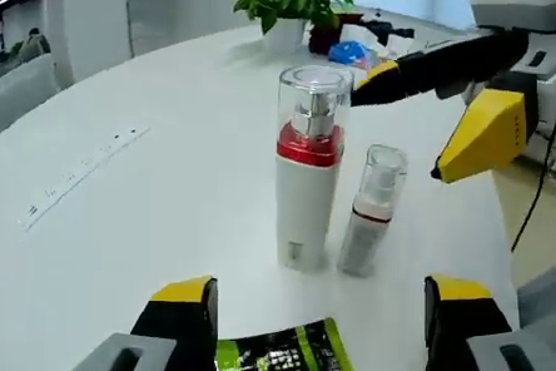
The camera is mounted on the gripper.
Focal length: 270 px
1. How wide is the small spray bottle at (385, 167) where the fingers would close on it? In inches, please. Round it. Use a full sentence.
To grasp the small spray bottle at (385, 167), the gripper must open about 1 inch.
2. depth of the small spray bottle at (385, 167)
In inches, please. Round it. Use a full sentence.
The camera depth at the small spray bottle at (385, 167) is 6 inches.
